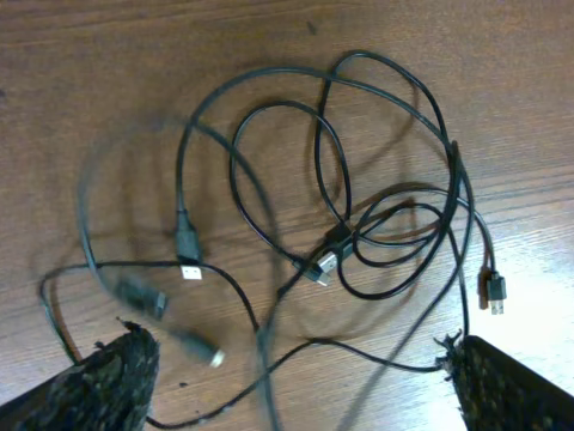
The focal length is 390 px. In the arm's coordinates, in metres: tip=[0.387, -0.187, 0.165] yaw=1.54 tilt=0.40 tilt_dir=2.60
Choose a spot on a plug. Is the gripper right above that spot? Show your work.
Plug: pixel (495, 283)
Spot straight below the gripper: (261, 238)
Offset right in the image ~ 0.182 m
Offset up in the image ~ -0.039 m
Image right, in the arm's axes = (cos(yaw), sin(yaw)) = (cos(1.54), sin(1.54)) = (0.031, 1.000)
Image up, in the arm's axes = (-sin(yaw), cos(yaw)) = (-1.000, 0.031)
Move = offset right * image right + offset up * image up = 0.182 * (0.031, 1.000) + (-0.039) * (-1.000, 0.031) = (0.045, 0.181) m
Goal = tip + move = (0.387, -0.187) + (0.045, 0.181) = (0.432, -0.006) m
Length of the move = sqrt(0.045**2 + 0.181**2) = 0.187 m
Lined up (within 0.02 m)? 0.187 >= 0.02, so no
